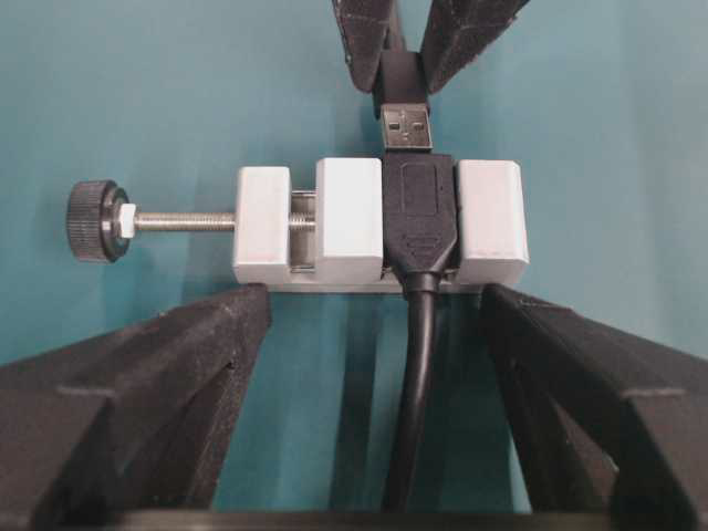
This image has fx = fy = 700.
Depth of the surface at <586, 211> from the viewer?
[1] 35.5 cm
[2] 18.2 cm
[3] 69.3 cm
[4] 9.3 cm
2
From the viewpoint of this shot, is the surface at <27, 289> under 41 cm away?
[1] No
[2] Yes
2
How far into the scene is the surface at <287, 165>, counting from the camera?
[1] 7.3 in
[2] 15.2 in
1
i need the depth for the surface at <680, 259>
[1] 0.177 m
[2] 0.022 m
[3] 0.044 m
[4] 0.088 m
1
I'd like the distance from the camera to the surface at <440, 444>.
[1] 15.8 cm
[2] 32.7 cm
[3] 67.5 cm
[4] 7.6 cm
1
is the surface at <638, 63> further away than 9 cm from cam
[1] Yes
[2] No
1
